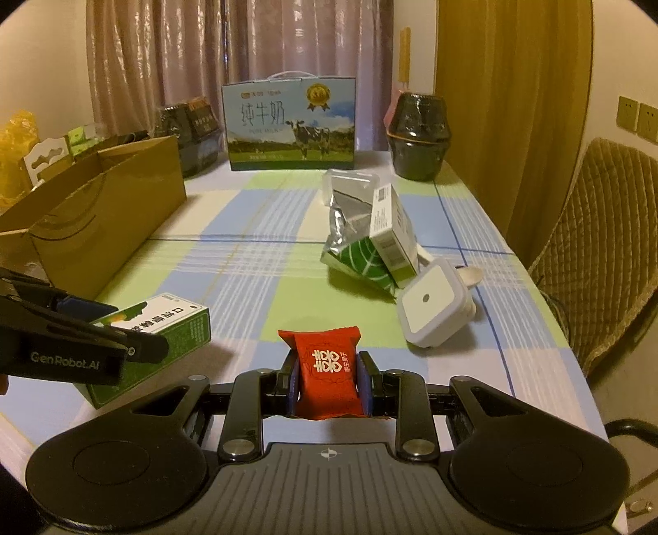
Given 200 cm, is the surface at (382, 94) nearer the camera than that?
Yes.
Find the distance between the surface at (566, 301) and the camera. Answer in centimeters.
Roughly 65.2 cm.
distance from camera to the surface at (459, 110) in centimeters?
Roughly 63.7 cm.
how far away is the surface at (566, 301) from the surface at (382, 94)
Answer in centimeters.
Roughly 120.8 cm.
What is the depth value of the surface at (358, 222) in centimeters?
Roughly 33.9 cm.
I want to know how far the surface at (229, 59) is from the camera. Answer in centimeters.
Roughly 117.1 cm.
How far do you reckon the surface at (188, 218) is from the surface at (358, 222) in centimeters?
Roughly 29.1 cm.
